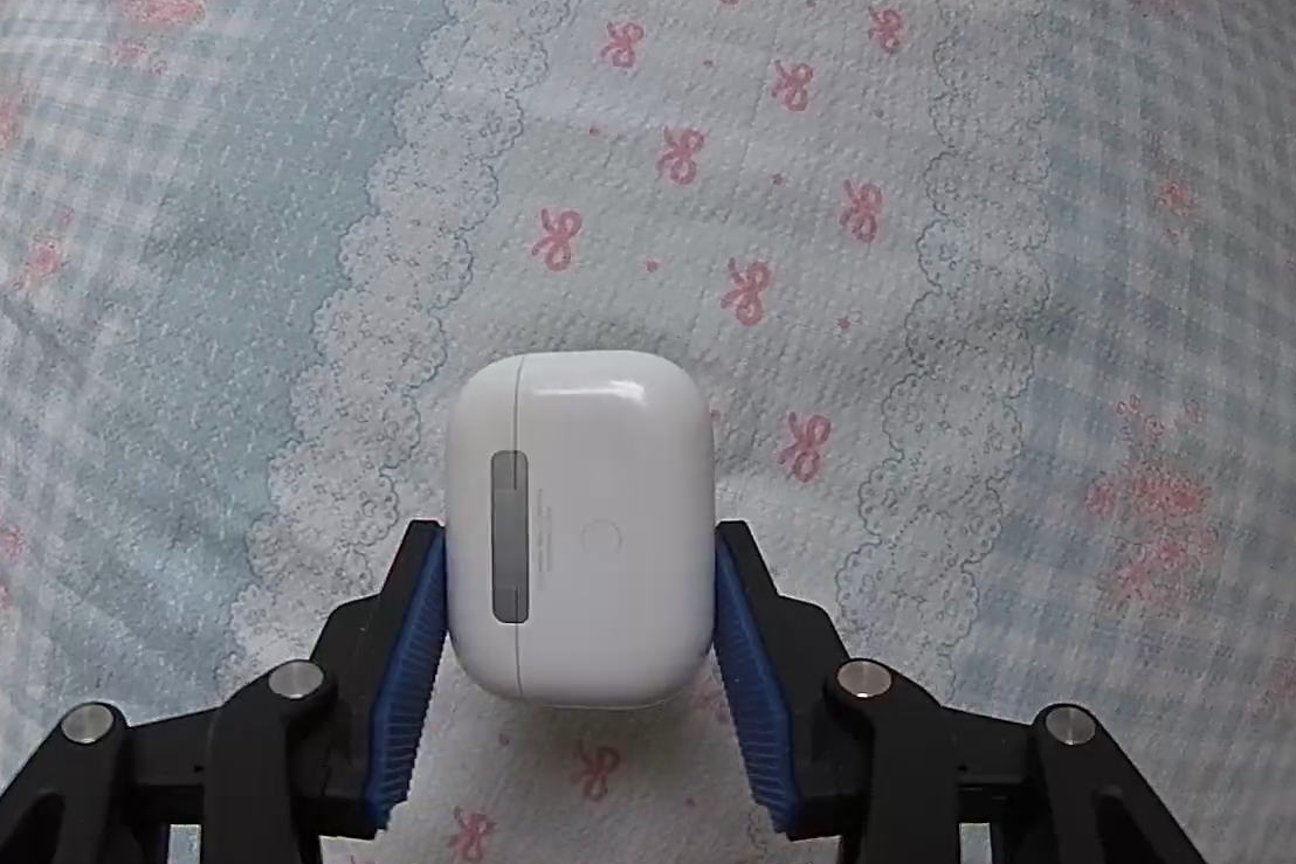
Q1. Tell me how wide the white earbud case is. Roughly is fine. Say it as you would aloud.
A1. four centimetres

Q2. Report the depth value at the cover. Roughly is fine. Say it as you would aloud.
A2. eighteen centimetres

